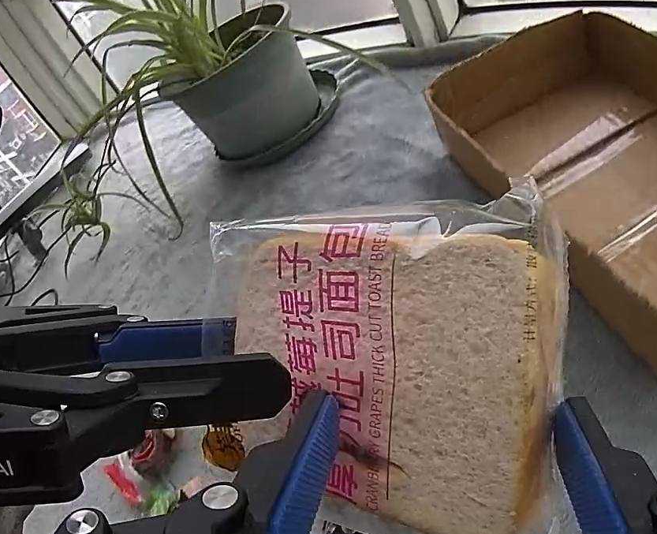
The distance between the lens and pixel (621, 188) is 27.5 centimeters.
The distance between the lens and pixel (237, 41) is 41.5 centimeters.
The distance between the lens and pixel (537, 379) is 9.6 centimeters.
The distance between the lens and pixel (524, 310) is 9.7 centimeters.
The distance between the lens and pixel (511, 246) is 10.1 centimeters.
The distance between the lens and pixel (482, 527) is 9.5 centimeters.
